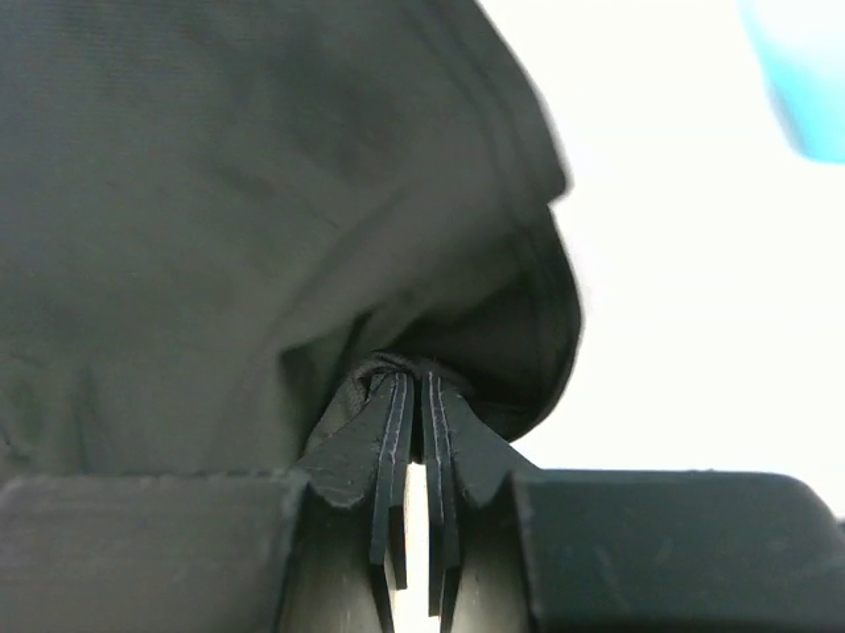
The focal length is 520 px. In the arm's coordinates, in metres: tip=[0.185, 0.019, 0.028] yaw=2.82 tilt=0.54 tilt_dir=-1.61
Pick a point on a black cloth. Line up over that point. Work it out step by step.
Black cloth: at (271, 201)
Where the gripper would land: (418, 358)
Gap right in the image ≈ -0.041 m
Gap up in the image ≈ 0.048 m
Image right, in the arm's axes = (cos(yaw), sin(yaw)) = (cos(2.82), sin(2.82)) = (-0.949, 0.316)
Image up, in the arm's axes = (-sin(yaw), cos(yaw)) = (-0.316, -0.949)
Move = gap right × image right + gap up × image up = -0.041 × (-0.949, 0.316) + 0.048 × (-0.316, -0.949) = (0.024, -0.059) m
Target = tip + move = (0.185, 0.019) + (0.024, -0.059) = (0.209, -0.040) m
Distance to move = √(0.024² + (-0.059)²) = 0.064 m
Lined up before moving (within 0.02 m)? 0.064 ≥ 0.02, so no
